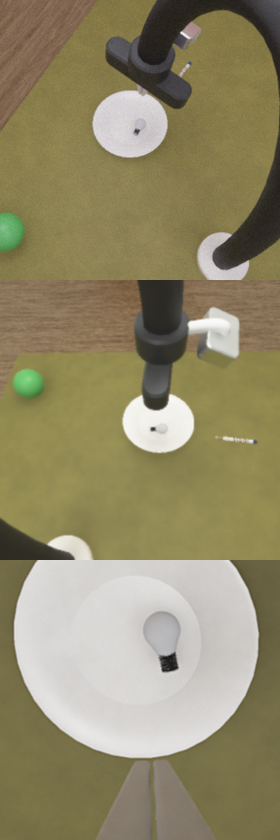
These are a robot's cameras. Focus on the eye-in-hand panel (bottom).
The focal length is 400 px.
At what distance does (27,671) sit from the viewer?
26.3cm

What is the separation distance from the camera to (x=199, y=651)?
0.258m

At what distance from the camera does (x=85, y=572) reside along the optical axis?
245 millimetres

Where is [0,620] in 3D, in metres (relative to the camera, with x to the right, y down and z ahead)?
(-0.096, -0.054, 0.273)

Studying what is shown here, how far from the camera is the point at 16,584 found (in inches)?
10.35

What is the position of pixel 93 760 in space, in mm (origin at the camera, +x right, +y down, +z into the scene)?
(-35, 46, 302)

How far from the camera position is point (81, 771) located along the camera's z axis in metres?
0.306

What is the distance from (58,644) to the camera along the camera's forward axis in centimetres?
26.5

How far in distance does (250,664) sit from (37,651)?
0.450 ft

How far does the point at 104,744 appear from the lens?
0.276m

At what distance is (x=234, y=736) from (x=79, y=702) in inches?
4.41

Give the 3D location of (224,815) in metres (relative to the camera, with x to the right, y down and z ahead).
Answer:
(0.065, 0.088, 0.303)

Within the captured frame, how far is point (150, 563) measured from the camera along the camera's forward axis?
9.43 inches

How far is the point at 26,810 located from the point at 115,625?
173 millimetres

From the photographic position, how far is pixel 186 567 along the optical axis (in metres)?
0.234
